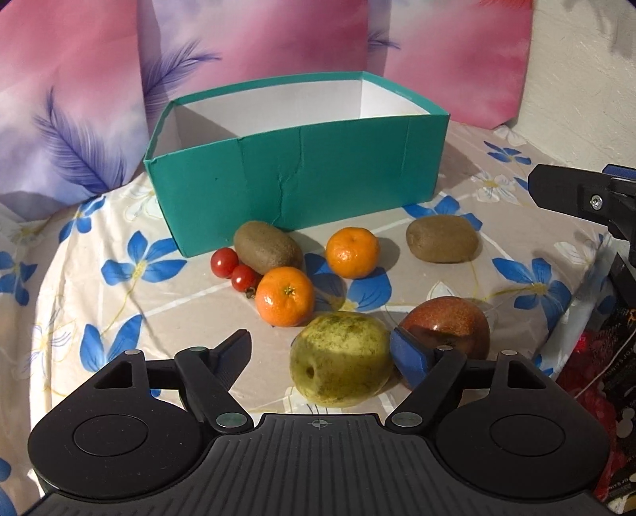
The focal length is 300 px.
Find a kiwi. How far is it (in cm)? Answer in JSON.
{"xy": [263, 248], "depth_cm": 23.1}
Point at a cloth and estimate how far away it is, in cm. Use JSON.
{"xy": [95, 282], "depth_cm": 25.0}
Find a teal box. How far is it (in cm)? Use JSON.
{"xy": [292, 153], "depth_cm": 23.0}
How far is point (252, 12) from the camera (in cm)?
31.6
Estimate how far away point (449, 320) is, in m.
0.161
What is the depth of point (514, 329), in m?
0.209
